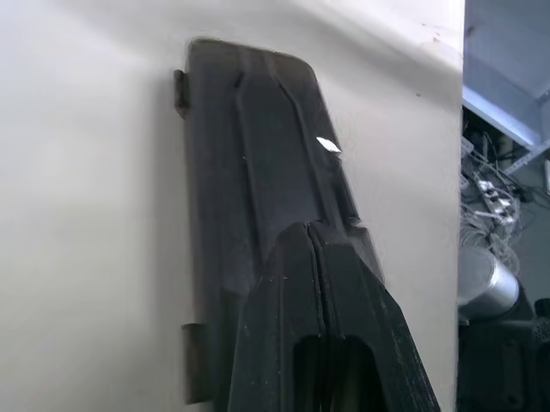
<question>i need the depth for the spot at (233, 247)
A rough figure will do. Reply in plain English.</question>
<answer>12 centimetres or so.</answer>
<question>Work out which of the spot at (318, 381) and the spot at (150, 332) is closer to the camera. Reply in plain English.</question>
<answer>The spot at (318, 381) is the nearer one.</answer>
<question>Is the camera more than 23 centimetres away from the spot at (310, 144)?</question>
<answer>No</answer>
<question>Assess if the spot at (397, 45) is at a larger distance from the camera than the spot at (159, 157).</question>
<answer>Yes</answer>
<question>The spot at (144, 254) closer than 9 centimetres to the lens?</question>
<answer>No</answer>
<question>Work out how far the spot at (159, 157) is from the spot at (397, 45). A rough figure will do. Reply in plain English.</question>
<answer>27 centimetres</answer>
